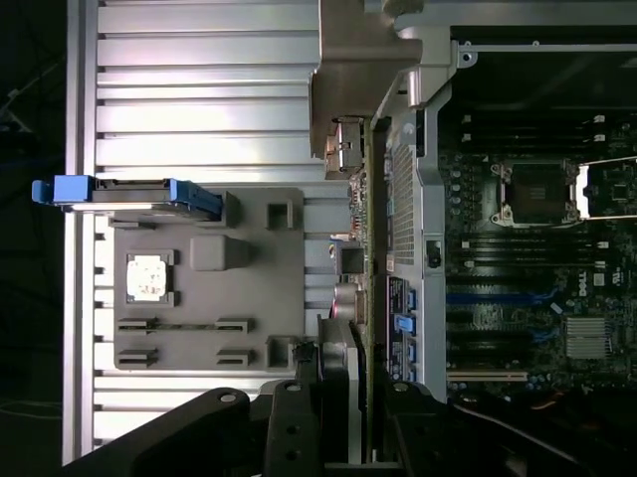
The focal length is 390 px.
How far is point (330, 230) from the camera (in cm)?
45.3
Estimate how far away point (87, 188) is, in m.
0.298
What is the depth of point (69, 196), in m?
0.297
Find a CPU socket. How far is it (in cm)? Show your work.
Location: (535, 188)
Edges: (498, 193), (574, 193)
Span in the image = 574 − 498 = 76 px
Actual span ≈ 8.4 cm
Depth = focal length × actual span / span in the image = 390 × 8.4 / 76 = 43.1 cm
